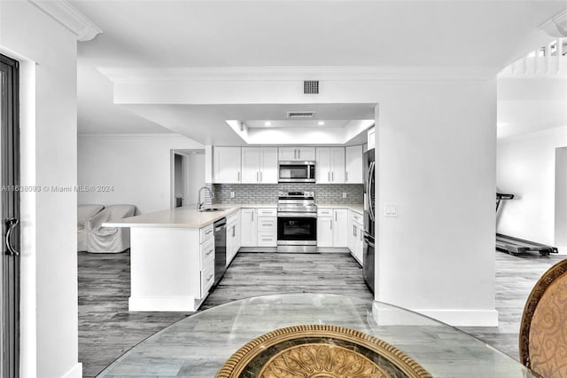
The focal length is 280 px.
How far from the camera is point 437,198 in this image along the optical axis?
8.66 ft

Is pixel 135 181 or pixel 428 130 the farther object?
pixel 135 181

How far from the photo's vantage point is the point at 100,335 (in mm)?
2402

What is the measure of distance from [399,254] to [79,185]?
6689 millimetres

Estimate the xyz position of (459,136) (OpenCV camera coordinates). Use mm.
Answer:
(1659, -497, 2615)

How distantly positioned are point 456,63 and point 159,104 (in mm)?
2769

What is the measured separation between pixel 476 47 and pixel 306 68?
1.35 metres

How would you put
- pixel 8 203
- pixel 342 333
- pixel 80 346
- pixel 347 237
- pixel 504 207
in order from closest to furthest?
pixel 342 333, pixel 8 203, pixel 80 346, pixel 347 237, pixel 504 207

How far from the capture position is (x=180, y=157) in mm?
7527

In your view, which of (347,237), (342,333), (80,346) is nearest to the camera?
(342,333)

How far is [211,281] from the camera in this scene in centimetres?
326

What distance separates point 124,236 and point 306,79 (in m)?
4.58

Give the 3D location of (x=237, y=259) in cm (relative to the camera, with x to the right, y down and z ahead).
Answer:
(-80, 123, 484)

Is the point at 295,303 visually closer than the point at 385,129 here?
Yes

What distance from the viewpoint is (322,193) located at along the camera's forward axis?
5.93 m

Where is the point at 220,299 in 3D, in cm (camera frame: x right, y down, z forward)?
(-72, 125, 315)

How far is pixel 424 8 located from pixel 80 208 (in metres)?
6.45

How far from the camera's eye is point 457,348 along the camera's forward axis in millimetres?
1193

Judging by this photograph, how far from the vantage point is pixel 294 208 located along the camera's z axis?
5.36 m

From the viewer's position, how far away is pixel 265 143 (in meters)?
5.37

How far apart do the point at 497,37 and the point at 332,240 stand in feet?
12.7

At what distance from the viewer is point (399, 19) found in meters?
1.79

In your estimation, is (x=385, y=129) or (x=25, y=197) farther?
(x=385, y=129)
